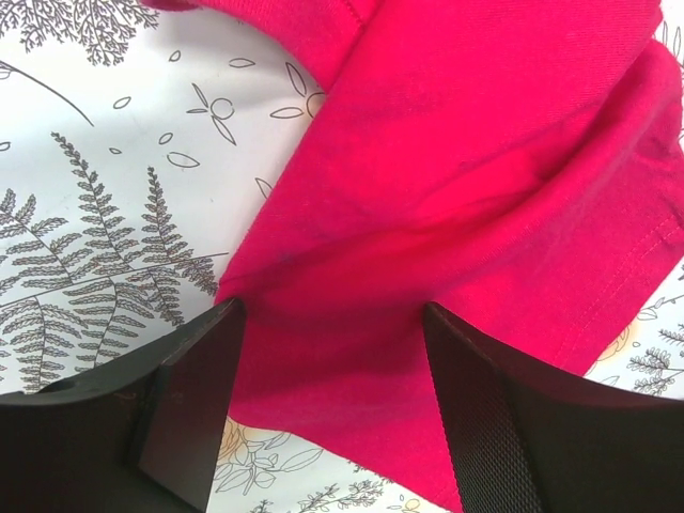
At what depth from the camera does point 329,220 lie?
13.6cm

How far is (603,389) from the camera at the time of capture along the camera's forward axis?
74mm

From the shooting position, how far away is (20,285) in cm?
13.8

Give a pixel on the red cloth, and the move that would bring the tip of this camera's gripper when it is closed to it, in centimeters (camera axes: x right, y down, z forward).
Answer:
[481,160], offset (5.0, -5.0, -1.3)

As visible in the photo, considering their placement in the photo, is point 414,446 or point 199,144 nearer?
point 199,144

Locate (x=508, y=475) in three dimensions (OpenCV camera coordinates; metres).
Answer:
(0.032, 0.039, 0.075)

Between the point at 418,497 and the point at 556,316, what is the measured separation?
0.366ft

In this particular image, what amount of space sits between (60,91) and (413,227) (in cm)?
11.6

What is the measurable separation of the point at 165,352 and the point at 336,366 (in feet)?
0.263

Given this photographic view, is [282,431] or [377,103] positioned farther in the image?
[282,431]

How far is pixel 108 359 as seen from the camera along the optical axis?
0.500 feet

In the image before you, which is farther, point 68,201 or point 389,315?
point 389,315

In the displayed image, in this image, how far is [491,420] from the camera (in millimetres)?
83

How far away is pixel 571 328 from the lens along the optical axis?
0.605 ft

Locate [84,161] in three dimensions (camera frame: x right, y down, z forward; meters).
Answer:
(-0.077, -0.031, 0.129)

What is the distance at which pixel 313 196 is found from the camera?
0.431ft

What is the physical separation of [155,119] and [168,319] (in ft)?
0.226

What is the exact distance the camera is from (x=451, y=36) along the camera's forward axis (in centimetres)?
11.6
